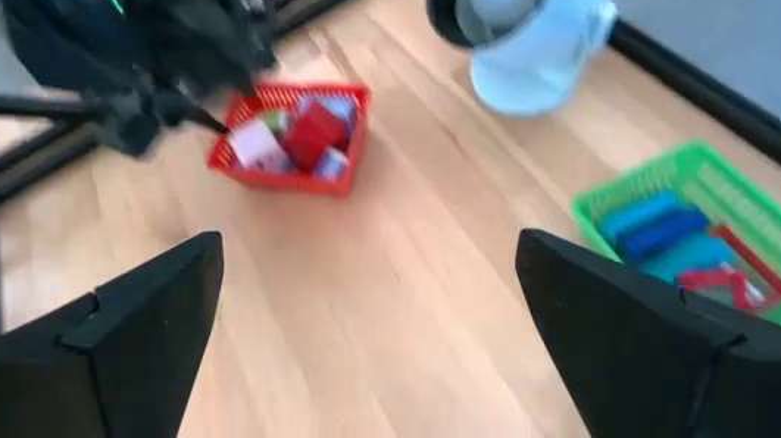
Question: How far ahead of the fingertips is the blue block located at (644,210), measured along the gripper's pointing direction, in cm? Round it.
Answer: 24 cm.

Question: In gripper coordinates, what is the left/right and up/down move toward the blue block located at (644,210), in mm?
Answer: 231 mm to the right; 102 mm down.

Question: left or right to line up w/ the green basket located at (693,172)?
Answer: Right.

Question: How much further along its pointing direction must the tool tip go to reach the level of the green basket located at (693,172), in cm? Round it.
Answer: 25 cm.

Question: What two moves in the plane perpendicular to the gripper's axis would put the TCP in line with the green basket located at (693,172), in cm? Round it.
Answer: 27 cm to the right; 8 cm down.

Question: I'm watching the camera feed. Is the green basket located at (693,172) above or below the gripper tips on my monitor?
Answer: Above.

